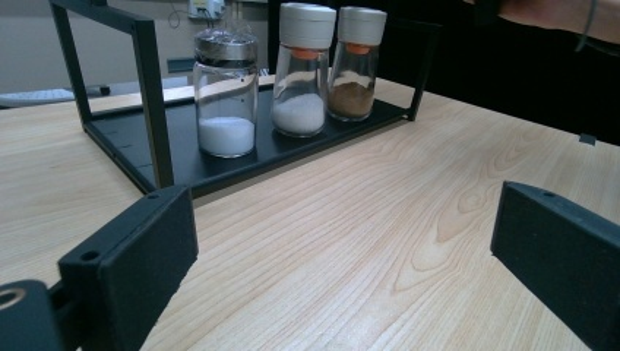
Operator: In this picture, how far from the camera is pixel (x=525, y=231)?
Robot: About 3.3 inches from the camera.
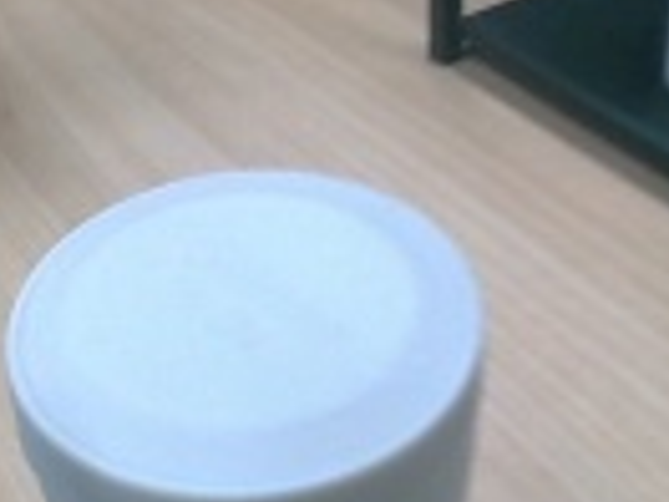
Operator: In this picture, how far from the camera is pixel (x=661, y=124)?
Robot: About 17.3 inches from the camera.
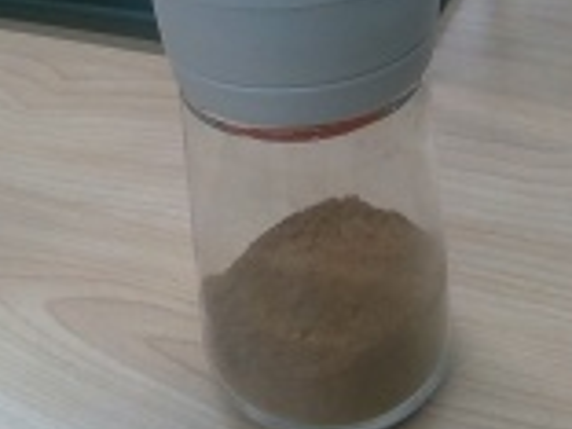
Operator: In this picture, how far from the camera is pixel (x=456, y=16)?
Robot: About 16.7 inches from the camera.
